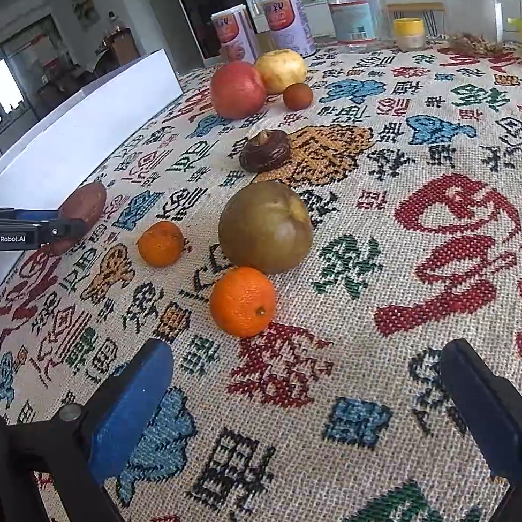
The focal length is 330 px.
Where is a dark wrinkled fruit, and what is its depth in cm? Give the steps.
Location: (265, 151)
Endpoints: (239, 160), (291, 141)
Apparent span = sqrt((291 - 239)^2 + (160 - 141)^2) = 55 px
True span ≈ 4.3 cm
Depth = focal length * true span / apparent span = 330 * 4.3 / 55 = 25.8 cm
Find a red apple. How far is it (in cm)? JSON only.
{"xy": [239, 89], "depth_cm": 30.6}
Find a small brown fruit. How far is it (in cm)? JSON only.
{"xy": [297, 95], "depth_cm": 31.0}
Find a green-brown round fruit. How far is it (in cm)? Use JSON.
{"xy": [265, 226], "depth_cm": 15.1}
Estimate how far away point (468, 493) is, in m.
0.083
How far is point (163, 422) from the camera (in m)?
0.132
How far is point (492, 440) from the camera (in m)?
0.065
